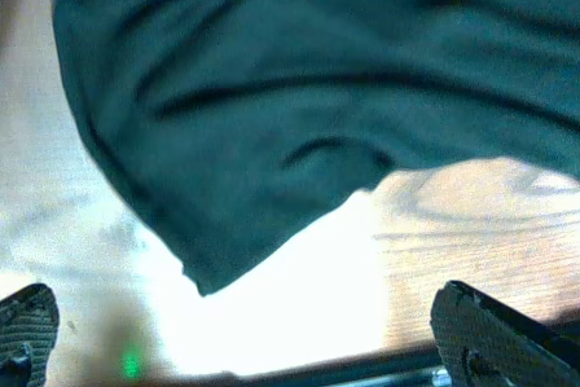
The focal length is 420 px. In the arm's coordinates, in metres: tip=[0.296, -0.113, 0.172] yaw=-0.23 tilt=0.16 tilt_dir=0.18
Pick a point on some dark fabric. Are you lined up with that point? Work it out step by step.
Dark fabric: pixel (311, 56)
Spot straight below the gripper: (202, 102)
Gap right in the image ≈ 0.066 m
Gap up in the image ≈ 0.027 m
Image right, in the arm's axes = (cos(yaw), sin(yaw)) = (cos(-0.23), sin(-0.23)) = (0.974, -0.228)
Image up, in the arm's axes = (-sin(yaw), cos(yaw)) = (0.228, 0.974)
Move = gap right · image right + gap up · image up = 0.066 · (0.974, -0.228) + 0.027 · (0.228, 0.974) = (0.070, 0.011) m
Goal = tip + move = (0.296, -0.113) + (0.070, 0.011) = (0.366, -0.102) m
Distance to move = √(0.070² + 0.011²) = 0.071 m
Lined up (within 0.02 m)? 0.071 ≥ 0.02, so no
